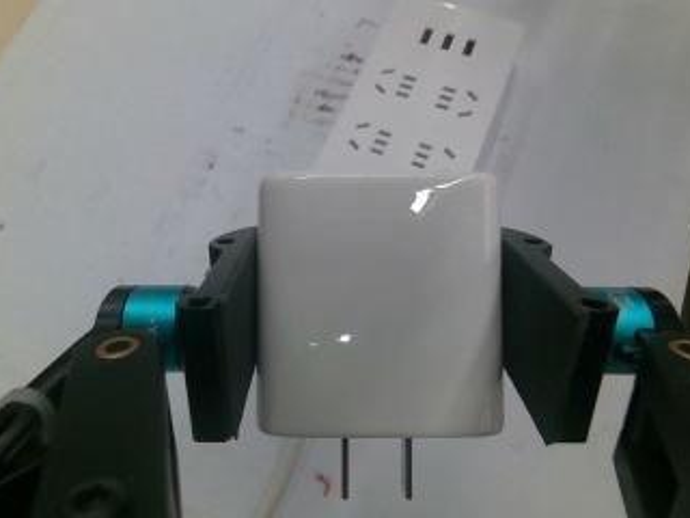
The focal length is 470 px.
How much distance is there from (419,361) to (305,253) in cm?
3.0

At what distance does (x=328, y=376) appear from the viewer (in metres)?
0.09

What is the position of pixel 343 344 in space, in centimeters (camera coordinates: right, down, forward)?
(0.0, 1.6, 9.0)

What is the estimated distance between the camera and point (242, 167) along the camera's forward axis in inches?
12.09

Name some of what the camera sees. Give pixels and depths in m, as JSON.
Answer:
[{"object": "white plug", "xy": [378, 309], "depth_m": 0.091}]

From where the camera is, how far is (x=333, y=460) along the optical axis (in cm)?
24.4

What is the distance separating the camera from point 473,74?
11.29 inches

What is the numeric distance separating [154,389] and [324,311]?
3.7 centimetres

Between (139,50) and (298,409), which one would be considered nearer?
(298,409)

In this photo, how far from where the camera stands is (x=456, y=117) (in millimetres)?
277

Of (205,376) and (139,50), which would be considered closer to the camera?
(205,376)

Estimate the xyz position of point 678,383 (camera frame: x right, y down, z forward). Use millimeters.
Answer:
(45, 17, 64)

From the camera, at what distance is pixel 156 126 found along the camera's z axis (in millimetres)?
323

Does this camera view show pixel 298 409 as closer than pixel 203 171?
Yes

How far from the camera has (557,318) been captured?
77 mm

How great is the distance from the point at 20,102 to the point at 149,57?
0.10 metres

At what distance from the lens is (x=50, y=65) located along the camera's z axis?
349 millimetres

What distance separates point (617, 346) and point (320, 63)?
0.30 m
